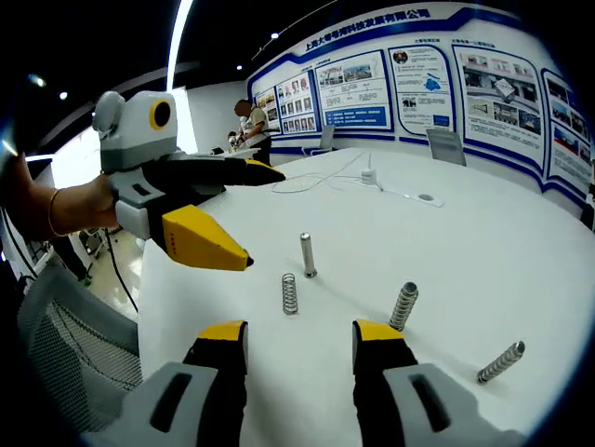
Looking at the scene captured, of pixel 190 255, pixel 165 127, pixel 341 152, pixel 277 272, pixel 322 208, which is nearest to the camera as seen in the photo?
pixel 190 255

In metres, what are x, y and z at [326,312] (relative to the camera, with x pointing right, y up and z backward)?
(0.027, -0.085, -0.190)

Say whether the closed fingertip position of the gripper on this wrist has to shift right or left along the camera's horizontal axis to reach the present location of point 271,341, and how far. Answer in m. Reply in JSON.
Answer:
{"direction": "left", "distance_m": 0.032}

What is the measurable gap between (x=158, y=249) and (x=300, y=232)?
12.97 inches

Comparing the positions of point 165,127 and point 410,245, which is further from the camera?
point 410,245

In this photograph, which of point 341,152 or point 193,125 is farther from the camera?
point 193,125

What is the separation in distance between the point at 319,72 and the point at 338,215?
9.660 feet

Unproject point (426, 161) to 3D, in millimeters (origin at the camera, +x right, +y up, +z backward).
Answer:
(575, 318, -727)

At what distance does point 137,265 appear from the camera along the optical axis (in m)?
1.65

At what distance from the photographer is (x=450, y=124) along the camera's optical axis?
4.236ft

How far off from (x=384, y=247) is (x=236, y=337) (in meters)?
0.24

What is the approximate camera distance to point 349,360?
0.14 meters

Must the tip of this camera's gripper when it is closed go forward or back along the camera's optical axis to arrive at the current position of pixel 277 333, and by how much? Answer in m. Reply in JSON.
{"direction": "forward", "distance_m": 0.049}

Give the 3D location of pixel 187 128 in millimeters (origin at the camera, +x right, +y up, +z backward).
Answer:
(-2566, 2315, -3429)

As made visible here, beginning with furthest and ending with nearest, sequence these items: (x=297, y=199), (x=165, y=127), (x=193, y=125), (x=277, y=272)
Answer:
1. (x=193, y=125)
2. (x=297, y=199)
3. (x=277, y=272)
4. (x=165, y=127)

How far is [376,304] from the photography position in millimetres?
186

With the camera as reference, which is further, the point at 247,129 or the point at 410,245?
the point at 247,129

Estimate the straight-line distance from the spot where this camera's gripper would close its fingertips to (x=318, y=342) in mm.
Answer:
56

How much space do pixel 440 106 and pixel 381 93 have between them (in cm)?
72.6

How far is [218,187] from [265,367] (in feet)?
0.58

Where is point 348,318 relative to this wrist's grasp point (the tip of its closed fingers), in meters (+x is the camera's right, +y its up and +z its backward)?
(0.043, -0.026, -0.054)

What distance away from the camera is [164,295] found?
232 mm

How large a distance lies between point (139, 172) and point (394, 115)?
2.40 metres

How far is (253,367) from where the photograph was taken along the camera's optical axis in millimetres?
143

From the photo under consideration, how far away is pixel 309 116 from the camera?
2.84 m

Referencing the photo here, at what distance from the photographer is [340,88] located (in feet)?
6.92

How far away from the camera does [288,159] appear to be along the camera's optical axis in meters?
3.83
